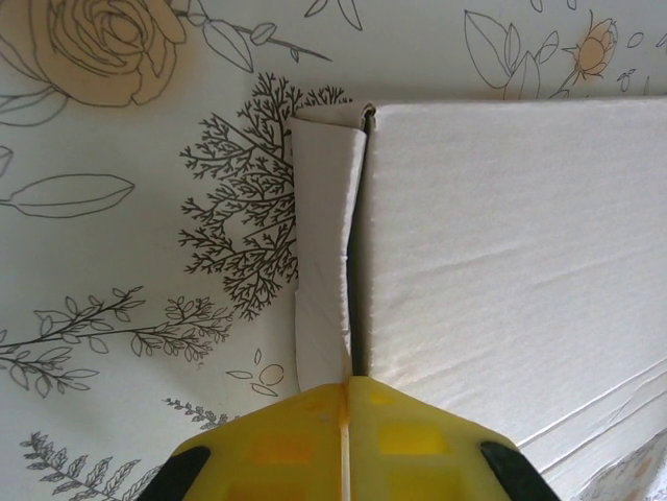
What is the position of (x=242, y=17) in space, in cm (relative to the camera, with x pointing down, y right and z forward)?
(-4.7, -1.9, 8.1)

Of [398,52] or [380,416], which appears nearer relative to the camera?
[380,416]

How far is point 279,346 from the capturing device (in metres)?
0.114

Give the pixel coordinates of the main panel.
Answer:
(510, 251)

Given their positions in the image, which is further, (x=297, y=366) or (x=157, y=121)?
(x=297, y=366)

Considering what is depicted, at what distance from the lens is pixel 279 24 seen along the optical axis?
0.279 feet

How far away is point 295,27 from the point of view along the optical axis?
0.284ft

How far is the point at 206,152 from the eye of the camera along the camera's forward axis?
8.7cm

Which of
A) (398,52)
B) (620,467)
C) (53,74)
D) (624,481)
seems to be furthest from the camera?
(624,481)

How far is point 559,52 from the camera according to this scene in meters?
0.126

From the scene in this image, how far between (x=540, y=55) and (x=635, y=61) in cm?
5.1

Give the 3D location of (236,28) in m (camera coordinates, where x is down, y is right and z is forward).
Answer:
(-0.045, -0.020, 0.081)

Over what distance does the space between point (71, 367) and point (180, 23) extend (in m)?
0.076

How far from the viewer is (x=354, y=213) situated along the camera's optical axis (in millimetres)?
81

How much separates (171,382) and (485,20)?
0.126 m

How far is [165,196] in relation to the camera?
0.086 meters

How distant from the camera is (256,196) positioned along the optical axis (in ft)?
0.314

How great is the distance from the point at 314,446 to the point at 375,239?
3.9cm
